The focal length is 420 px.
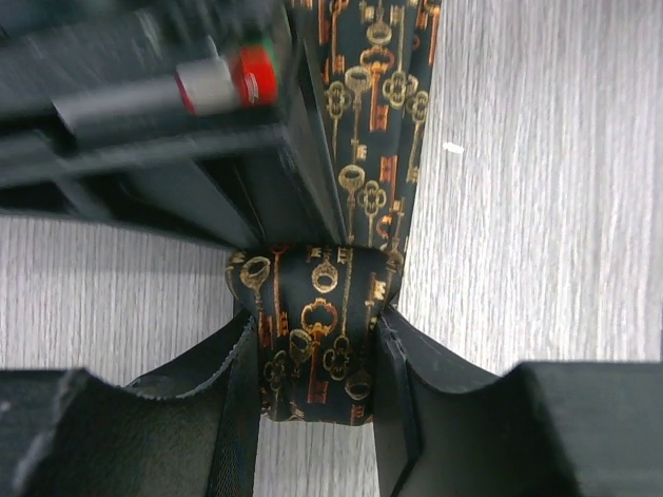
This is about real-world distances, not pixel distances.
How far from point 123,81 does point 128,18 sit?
11 mm

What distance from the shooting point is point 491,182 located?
0.555 ft

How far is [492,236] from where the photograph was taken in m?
0.169

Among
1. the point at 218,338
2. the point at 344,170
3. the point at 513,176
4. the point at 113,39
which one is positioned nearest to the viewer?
the point at 113,39

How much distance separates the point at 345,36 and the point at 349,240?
0.079 m

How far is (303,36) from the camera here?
11.3cm

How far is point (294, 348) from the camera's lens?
0.383ft

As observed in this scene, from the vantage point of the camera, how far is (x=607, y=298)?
0.561ft

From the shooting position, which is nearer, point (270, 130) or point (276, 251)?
point (270, 130)

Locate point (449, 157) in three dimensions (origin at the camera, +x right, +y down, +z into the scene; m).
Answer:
(0.048, -0.037, 0.168)

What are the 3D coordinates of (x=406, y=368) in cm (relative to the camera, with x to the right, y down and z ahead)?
(1.5, 2.4, 8.3)

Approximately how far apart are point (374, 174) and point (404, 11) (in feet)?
0.225

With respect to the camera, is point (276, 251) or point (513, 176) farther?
point (513, 176)

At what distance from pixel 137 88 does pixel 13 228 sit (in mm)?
125

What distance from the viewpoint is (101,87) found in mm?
74

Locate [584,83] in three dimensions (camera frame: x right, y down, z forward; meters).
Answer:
(0.105, -0.068, 0.171)

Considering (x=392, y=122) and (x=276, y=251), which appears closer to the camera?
(x=276, y=251)

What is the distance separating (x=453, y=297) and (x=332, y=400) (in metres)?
0.074

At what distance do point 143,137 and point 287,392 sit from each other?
0.252 ft

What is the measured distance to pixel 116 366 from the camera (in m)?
0.161

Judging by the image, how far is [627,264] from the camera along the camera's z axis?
0.563 feet

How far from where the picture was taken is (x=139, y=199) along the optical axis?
11.6cm

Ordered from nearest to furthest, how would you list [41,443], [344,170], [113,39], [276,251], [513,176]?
1. [41,443]
2. [113,39]
3. [276,251]
4. [344,170]
5. [513,176]
